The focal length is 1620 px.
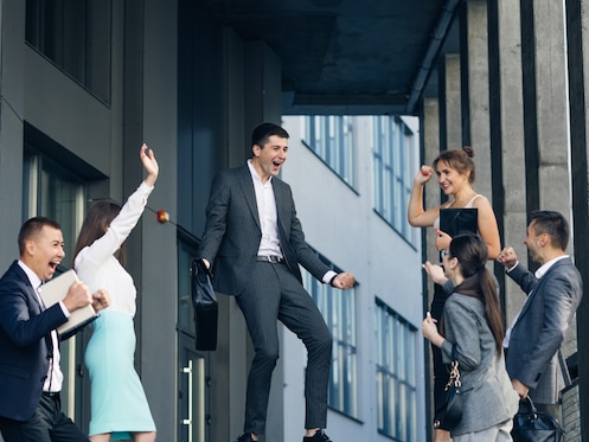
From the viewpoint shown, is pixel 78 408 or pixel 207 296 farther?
pixel 78 408

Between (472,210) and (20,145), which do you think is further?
(20,145)

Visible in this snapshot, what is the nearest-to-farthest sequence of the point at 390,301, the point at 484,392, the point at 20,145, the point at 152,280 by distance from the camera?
the point at 484,392, the point at 20,145, the point at 152,280, the point at 390,301

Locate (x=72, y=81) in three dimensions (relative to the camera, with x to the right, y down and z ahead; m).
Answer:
(-2.47, -1.56, 18.08)

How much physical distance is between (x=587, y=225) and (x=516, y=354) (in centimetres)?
583

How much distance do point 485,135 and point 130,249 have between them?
5.82 m

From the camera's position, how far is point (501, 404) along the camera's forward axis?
851 centimetres

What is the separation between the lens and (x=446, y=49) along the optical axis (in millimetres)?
26450

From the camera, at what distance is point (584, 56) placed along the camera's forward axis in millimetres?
15549

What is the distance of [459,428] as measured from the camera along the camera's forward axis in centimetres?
849

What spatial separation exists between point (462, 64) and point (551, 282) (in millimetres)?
14248

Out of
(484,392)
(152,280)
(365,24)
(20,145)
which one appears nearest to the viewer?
(484,392)

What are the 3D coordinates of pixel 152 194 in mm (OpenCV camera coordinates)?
(-1762, -323, 20060)

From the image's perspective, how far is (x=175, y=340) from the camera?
21024 millimetres

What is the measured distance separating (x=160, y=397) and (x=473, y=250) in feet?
37.1

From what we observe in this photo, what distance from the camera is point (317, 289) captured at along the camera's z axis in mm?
36215

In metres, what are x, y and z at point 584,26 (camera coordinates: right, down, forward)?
(2.79, -1.87, 15.57)

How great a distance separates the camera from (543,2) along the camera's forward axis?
59.8 feet

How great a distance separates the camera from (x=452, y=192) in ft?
34.6

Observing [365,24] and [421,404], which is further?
[421,404]

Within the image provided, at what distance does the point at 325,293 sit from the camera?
37.0 meters

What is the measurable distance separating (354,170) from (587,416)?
24.8 metres

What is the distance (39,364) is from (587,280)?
821 cm
